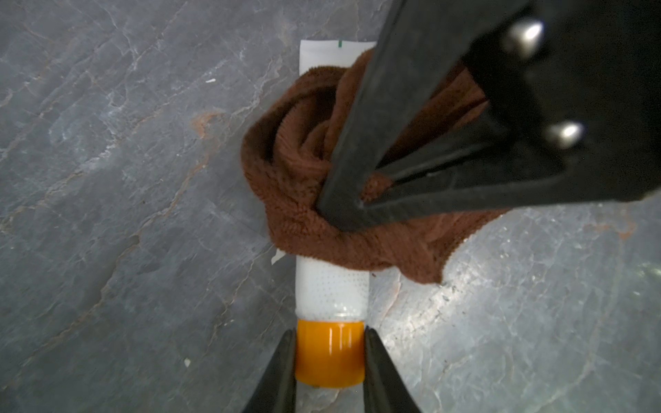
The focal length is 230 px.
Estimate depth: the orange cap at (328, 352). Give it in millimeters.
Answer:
79 millimeters
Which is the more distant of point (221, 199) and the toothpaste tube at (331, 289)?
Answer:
point (221, 199)
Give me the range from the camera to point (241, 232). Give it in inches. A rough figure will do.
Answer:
5 inches
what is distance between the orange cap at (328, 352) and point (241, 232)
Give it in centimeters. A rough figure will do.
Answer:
7 centimeters
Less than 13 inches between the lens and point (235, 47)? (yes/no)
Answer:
yes
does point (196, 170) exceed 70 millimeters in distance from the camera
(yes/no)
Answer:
yes
